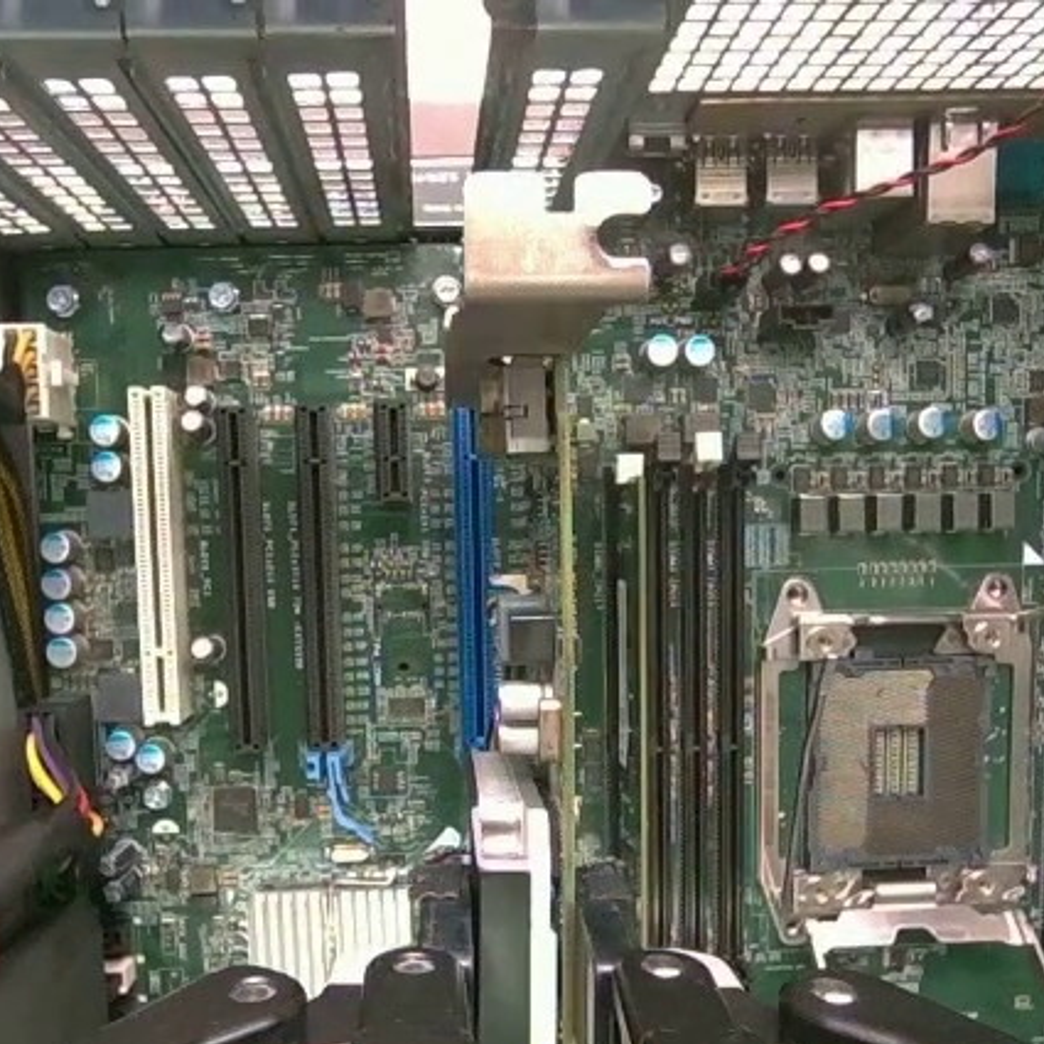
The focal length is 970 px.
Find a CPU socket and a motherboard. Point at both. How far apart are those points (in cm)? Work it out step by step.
CPU socket: pixel (892, 718), depth ≈ 26.4 cm
Motherboard: pixel (870, 453), depth ≈ 26.0 cm
Difference in the image plane ≈ 7.2 cm
Depth difference = 26.4 − 26.0 = 0.4 cm
Total distance = √(difference in the image plane² + depth difference²) = √(7.2² + 0.4²) = 7.2 cm
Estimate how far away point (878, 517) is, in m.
0.254
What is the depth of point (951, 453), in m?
0.260
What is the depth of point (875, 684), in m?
0.263
